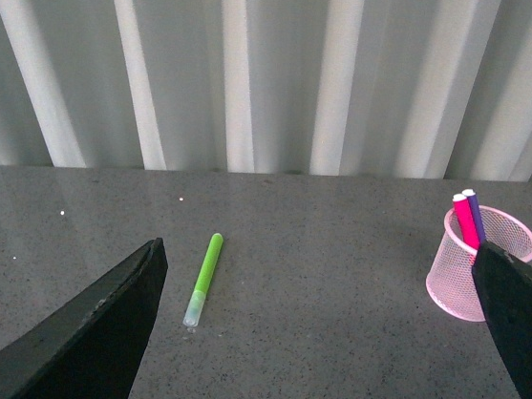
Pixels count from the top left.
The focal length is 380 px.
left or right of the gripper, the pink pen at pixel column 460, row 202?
My answer: right.
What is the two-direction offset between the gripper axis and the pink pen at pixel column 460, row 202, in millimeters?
It's 174 mm right and 149 mm down.
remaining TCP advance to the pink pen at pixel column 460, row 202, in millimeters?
Roughly 243 mm ahead of the tips.
